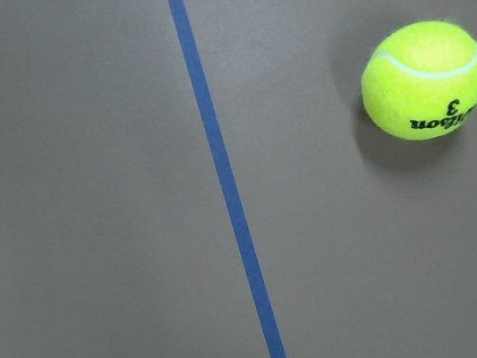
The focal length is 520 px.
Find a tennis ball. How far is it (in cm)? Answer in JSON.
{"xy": [425, 76], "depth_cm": 29.0}
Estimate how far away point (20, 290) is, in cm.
36.7
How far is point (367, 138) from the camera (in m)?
0.350
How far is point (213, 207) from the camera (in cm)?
35.7
